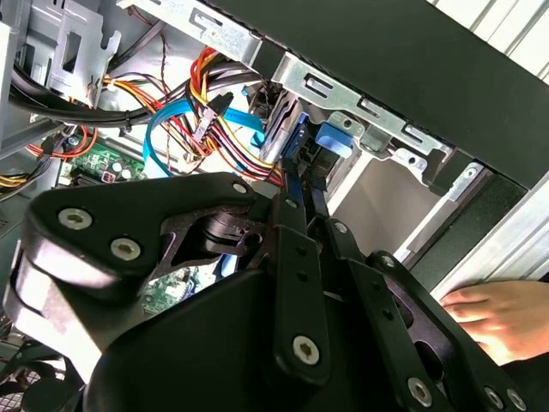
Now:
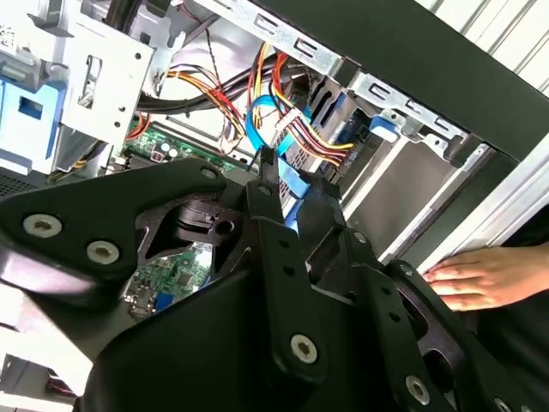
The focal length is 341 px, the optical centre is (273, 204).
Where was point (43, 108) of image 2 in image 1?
out of view
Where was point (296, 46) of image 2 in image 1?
[193, 21]
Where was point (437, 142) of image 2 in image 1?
[411, 160]
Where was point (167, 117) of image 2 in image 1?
[121, 132]
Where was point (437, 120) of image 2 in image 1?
[405, 128]
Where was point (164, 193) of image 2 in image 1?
on the gripper
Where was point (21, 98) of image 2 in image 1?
out of view
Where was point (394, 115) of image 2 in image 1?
[347, 121]
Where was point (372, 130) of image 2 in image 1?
[318, 141]
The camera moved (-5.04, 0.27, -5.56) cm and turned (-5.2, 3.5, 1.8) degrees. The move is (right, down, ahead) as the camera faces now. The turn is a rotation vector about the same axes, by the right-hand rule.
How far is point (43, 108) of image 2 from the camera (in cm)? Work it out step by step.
In image 1: out of view, so can't triangulate
Depth ~ 17.6 cm
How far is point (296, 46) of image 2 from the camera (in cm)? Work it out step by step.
In image 1: (193, 21)
Lens distortion: small
Corrected for the turn = (193, 21) rotated by (5.2, -3.5, -1.8) degrees = (159, -22)
Disparity in x = 159 - 296 = -137 px
Pixels from centre = 159 - 273 = -114 px
Depth = (focal length * move right - pixels from centre * move ahead) / disparity = (341 * (-5.04) - (-114) * (-5.56)) / (-137) = (-1718.64 - 633.84) / (-137) = -2352.48 / (-137) = 17.2 cm
